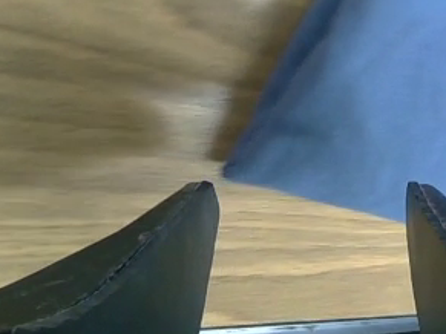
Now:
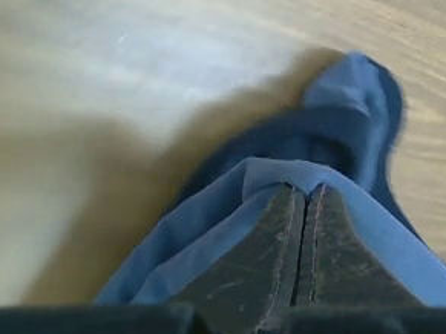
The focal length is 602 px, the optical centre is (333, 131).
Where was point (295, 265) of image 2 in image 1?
on the gripper
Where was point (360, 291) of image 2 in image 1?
on the gripper
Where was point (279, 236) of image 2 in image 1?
on the gripper
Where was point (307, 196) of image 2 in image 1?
on the gripper
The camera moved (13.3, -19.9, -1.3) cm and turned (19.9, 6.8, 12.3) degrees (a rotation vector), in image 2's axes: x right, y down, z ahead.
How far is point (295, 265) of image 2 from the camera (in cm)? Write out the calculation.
In image 1: it moves with the camera, so can't triangulate
Depth ≈ 9.3 cm
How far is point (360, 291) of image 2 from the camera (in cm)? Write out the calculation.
In image 1: it moves with the camera, so can't triangulate
Depth ≈ 8.1 cm
